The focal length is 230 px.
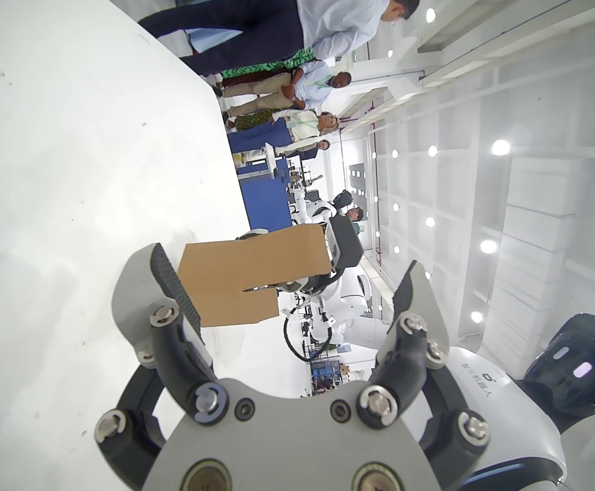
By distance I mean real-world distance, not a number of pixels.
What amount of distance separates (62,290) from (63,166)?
100 millimetres

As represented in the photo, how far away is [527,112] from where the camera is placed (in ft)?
11.59

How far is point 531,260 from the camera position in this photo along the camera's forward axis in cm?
396.2

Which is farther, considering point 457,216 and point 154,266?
point 457,216

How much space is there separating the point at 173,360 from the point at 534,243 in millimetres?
5712

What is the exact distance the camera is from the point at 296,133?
2.97 metres

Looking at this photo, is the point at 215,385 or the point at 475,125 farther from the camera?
the point at 475,125

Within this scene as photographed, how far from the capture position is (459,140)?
4689 millimetres

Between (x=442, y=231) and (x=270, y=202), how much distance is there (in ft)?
18.42

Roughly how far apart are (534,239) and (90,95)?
18.787ft

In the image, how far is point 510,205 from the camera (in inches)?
164.06

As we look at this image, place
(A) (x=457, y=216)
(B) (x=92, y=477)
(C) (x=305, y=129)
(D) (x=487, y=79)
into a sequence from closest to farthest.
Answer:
(B) (x=92, y=477) < (C) (x=305, y=129) < (D) (x=487, y=79) < (A) (x=457, y=216)

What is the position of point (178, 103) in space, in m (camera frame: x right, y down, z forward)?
(-0.214, -0.256, 0.396)

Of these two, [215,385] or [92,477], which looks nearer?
[215,385]

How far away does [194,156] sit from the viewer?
43.0 cm

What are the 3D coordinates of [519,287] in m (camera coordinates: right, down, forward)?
(4.335, 0.803, 4.250)

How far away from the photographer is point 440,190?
209.93 inches

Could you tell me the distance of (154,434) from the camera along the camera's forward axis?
6.6cm

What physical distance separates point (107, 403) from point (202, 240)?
0.906ft

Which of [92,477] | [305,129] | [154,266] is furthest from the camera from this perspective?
[305,129]

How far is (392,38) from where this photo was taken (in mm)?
4896

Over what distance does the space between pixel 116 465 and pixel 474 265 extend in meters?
6.38

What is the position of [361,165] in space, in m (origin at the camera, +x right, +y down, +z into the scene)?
(2.073, -2.588, 7.384)
